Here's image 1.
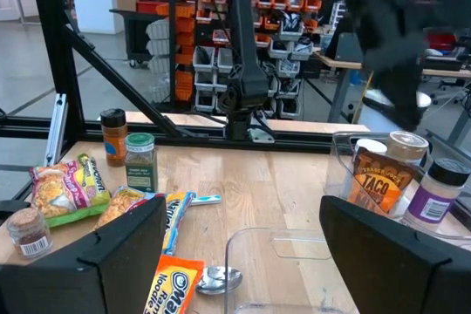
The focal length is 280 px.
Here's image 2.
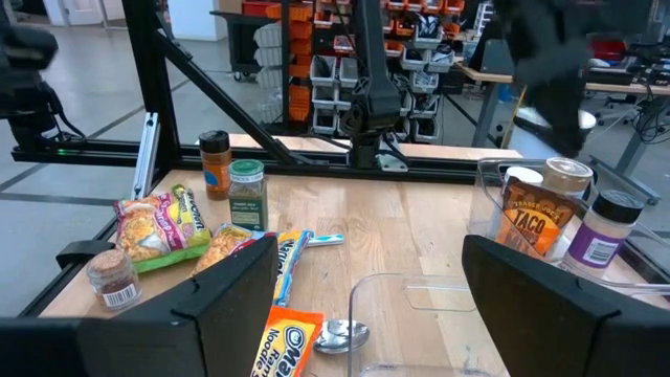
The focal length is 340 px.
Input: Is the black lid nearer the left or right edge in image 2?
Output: Right
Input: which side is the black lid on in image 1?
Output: Right
